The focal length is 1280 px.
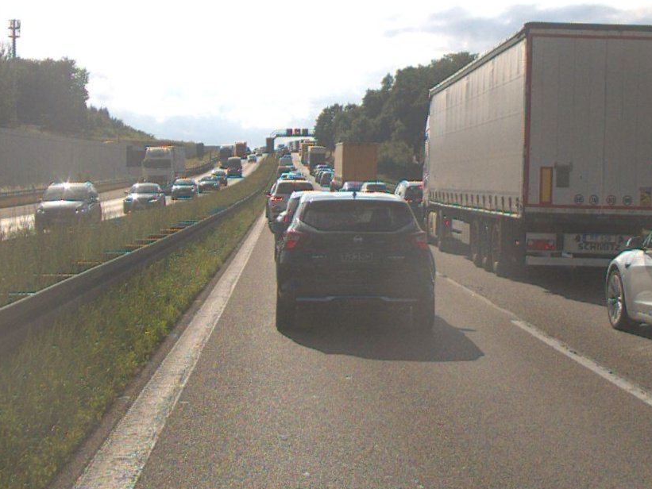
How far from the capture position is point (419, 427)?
27.5ft

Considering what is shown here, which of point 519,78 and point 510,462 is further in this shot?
point 519,78

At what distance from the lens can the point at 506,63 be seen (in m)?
22.5

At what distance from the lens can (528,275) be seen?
2296 centimetres

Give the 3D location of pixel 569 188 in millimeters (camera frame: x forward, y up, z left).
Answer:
(20567, 862, -3898)

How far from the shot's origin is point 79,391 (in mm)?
8600

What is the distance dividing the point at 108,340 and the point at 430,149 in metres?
24.9

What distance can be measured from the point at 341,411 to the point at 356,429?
821mm

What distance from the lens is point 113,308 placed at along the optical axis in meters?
11.0

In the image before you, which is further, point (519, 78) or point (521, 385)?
point (519, 78)

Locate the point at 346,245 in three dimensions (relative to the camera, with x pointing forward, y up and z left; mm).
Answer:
(13523, -14, -218)

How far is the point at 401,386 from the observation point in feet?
33.1

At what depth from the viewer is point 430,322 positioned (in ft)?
45.6

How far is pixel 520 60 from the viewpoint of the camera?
2011 centimetres

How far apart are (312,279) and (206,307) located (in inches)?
129

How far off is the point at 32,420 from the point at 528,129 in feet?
44.6

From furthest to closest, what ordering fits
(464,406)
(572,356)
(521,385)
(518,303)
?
(518,303)
(572,356)
(521,385)
(464,406)

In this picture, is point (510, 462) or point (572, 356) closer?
point (510, 462)

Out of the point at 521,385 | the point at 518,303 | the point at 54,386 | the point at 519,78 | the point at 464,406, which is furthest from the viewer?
the point at 519,78

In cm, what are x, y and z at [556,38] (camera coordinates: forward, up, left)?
(2029, 312, -366)

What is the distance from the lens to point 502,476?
7.12 meters

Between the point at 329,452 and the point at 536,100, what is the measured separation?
44.5 feet

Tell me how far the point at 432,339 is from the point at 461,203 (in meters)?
15.0
